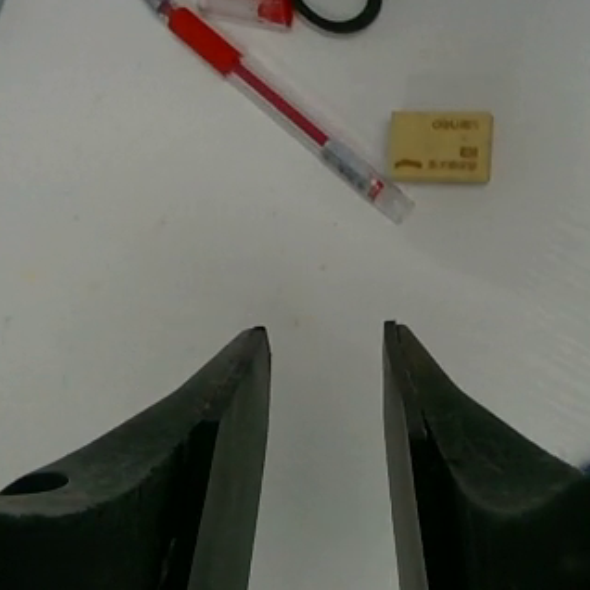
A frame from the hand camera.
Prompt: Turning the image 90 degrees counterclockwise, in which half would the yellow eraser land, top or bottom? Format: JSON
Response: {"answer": "top"}

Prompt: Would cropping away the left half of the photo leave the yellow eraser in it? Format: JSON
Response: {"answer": "yes"}

